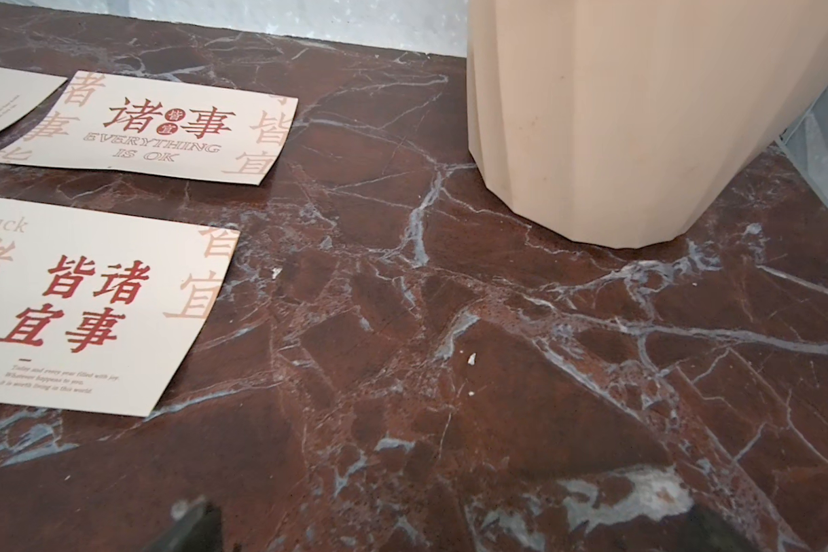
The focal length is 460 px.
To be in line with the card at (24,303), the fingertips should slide 7.3 inches to the left.
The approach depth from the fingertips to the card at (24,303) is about 4.2 inches.
